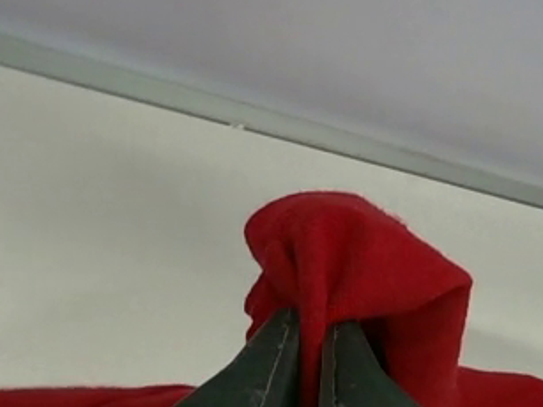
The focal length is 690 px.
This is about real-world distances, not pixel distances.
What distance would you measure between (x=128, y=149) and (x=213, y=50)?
0.094 meters

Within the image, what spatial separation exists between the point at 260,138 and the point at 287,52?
65 millimetres

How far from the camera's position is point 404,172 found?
0.574m

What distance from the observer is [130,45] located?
484 mm

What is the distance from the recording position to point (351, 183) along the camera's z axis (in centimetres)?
53.6

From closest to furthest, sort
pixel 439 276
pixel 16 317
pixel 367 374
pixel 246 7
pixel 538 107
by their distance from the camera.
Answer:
pixel 367 374 < pixel 439 276 < pixel 16 317 < pixel 246 7 < pixel 538 107

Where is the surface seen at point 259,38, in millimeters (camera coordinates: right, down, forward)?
(-7, -112, 481)

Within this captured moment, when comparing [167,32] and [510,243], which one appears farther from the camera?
[510,243]

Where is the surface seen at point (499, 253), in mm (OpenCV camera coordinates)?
(197, 43, 580)

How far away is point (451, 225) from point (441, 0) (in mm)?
193

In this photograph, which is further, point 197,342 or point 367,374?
point 197,342

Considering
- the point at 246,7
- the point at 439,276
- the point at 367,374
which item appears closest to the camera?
the point at 367,374

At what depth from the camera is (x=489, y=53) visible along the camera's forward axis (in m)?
0.501

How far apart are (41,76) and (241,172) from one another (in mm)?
141

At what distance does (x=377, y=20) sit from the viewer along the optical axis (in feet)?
1.538

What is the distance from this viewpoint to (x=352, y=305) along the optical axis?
5.51 inches

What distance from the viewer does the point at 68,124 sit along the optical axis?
44.5 cm

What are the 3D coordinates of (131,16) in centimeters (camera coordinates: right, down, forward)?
(-8.8, -11.9, 46.2)

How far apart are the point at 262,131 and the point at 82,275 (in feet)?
0.621

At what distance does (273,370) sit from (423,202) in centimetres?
47.7

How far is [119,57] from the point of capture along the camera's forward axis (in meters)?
0.494

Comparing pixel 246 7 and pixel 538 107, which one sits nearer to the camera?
pixel 246 7

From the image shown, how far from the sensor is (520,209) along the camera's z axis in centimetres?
62.1
